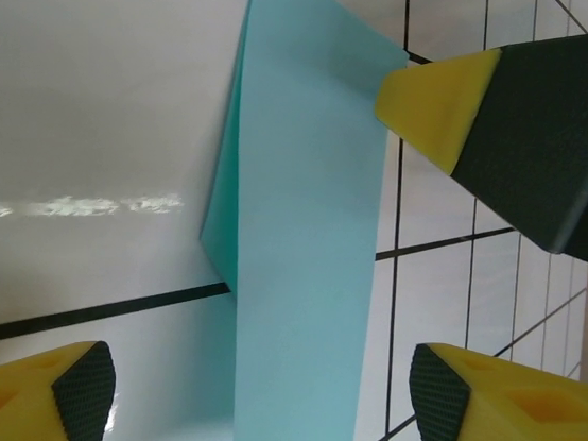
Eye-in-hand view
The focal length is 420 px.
What lateral correction lines the TCP up with the paper at (304, 200)? -> Right by 17 millimeters
What is the depth gap between the gripper fingertips and the paper at (304, 200), along the approach direction only? -> Approximately 81 millimeters
